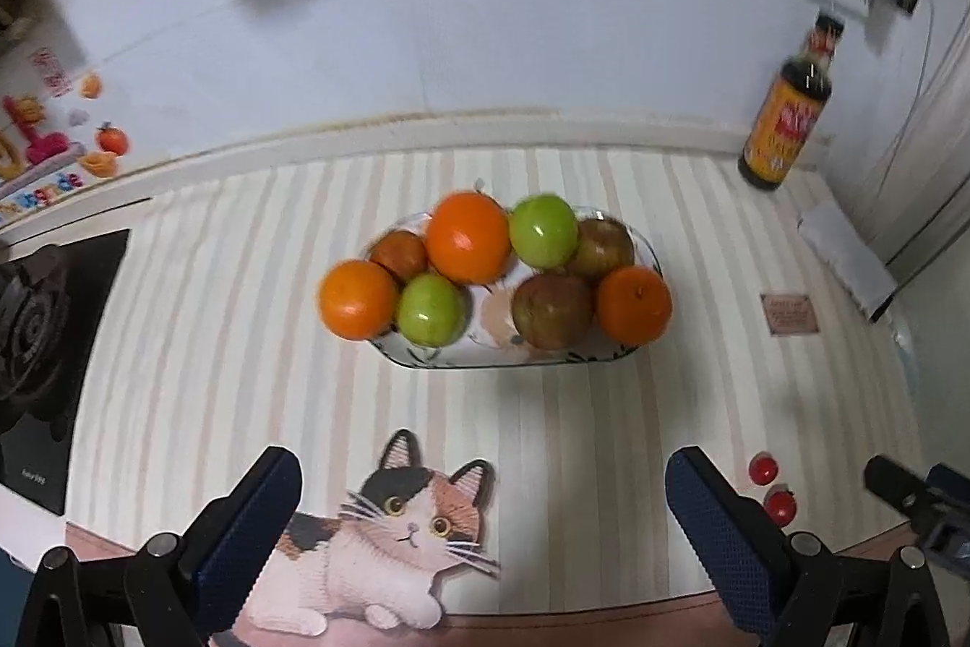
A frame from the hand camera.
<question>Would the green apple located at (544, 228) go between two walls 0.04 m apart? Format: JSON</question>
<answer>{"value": false}</answer>
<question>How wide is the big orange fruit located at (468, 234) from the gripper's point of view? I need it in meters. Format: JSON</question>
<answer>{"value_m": 0.069}</answer>
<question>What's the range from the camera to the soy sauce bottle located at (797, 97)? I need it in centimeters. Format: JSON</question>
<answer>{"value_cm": 33.4}</answer>
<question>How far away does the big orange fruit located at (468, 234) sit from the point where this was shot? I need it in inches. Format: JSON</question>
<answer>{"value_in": 13.7}</answer>
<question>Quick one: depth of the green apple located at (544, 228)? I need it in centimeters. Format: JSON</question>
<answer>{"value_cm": 33.0}</answer>
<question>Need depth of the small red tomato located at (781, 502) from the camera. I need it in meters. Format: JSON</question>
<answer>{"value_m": 0.289}</answer>
